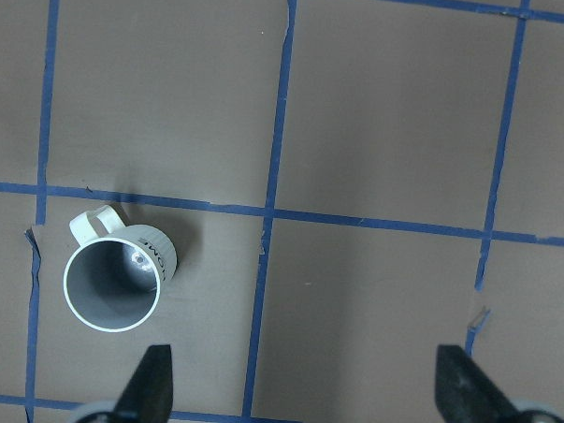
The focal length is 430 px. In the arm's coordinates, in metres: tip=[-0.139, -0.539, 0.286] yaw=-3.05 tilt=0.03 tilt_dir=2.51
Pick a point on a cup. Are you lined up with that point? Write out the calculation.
Cup: at (116, 279)
Where the gripper would land: (273, 222)
Gap right in the image ≈ -0.157 m
Gap up in the image ≈ -0.053 m
Image right, in the arm's axes = (cos(yaw), sin(yaw)) = (cos(-3.05), sin(-3.05)) = (-0.996, -0.091)
Image up, in the arm's axes = (-sin(yaw), cos(yaw)) = (0.091, -0.996)
Move = gap right × image right + gap up × image up = -0.157 × (-0.996, -0.091) + (-0.053) × (0.091, -0.996) = (0.152, 0.067) m
New position = tip + move = (-0.139, -0.539) + (0.152, 0.067) = (0.013, -0.472) m
Distance to move = √(0.152² + 0.067²) = 0.166 m
Lined up (within 0.02 m)? 0.166 ≥ 0.02, so no
